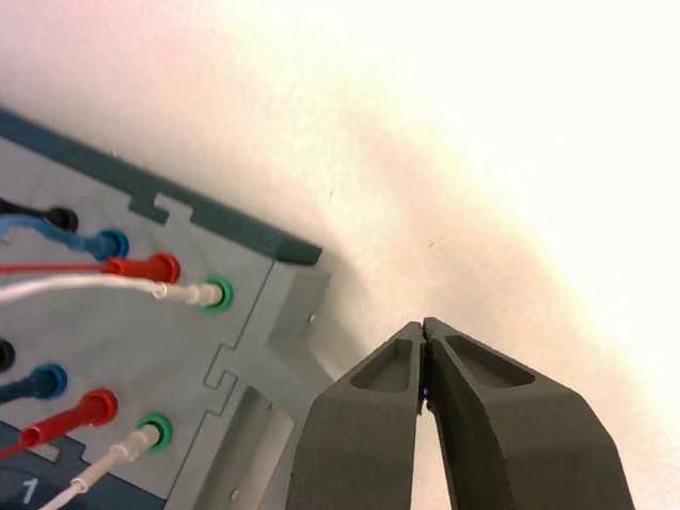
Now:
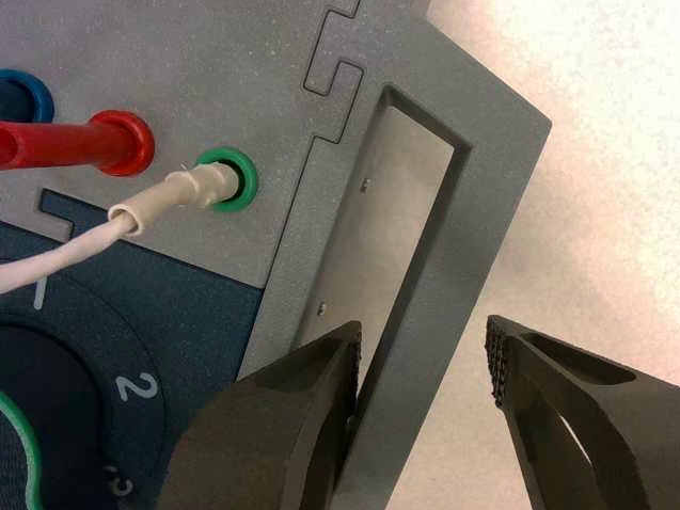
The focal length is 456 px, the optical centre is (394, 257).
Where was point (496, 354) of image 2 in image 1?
on the gripper
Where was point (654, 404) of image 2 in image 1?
on the gripper
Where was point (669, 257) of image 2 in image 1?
hidden
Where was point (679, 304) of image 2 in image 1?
out of view
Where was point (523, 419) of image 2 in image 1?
on the gripper
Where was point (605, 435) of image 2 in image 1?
on the gripper
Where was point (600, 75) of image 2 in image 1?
hidden
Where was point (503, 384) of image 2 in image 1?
on the gripper
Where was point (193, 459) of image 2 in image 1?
on the gripper
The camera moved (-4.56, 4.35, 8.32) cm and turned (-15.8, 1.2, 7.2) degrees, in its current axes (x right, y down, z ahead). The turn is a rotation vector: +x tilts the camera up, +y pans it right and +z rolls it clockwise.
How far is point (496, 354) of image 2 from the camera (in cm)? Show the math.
In image 1: it moves with the camera, so can't triangulate
Estimated depth ≈ 12.9 cm
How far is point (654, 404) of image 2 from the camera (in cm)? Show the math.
In image 1: it moves with the camera, so can't triangulate
Estimated depth ≈ 7.8 cm
